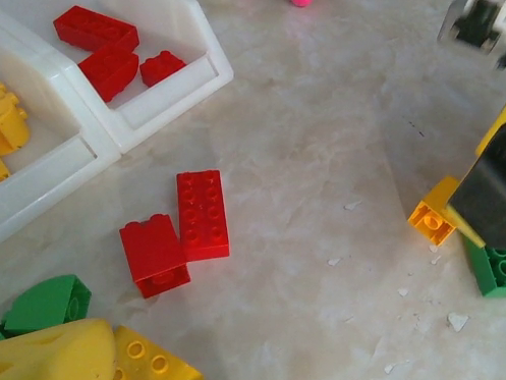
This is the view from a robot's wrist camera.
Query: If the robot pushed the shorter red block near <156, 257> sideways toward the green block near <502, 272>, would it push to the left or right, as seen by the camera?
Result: right
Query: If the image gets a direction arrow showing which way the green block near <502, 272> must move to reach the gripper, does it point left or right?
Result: left
